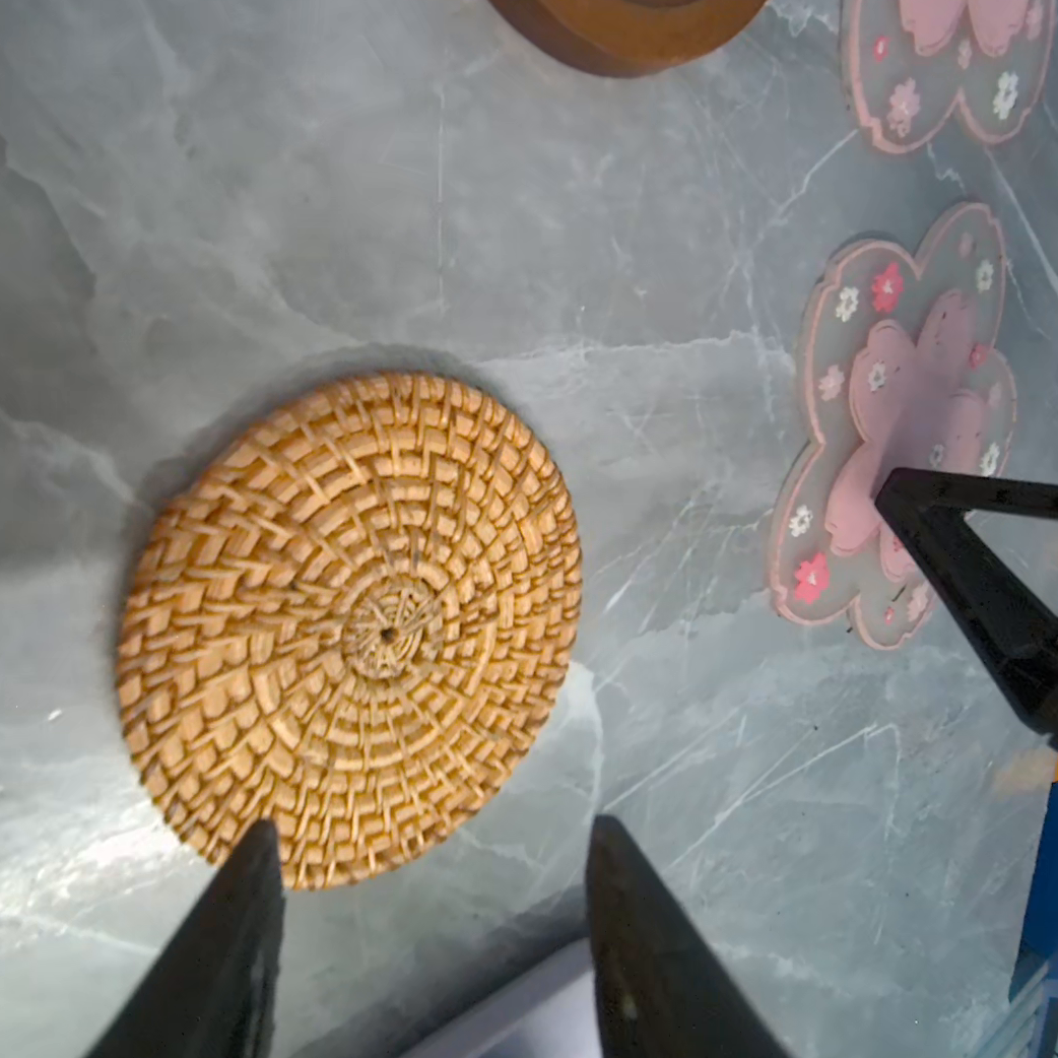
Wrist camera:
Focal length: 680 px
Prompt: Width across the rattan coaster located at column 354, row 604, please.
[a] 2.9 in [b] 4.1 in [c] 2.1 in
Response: b

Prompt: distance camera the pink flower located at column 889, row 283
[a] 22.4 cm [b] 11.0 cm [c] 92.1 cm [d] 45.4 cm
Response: a

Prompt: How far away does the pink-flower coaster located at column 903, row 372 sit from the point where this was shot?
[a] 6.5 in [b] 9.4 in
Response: b

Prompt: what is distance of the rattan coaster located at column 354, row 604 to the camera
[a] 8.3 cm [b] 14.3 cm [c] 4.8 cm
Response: b

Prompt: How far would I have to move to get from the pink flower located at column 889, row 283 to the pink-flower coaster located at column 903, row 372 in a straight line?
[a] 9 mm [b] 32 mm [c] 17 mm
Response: b

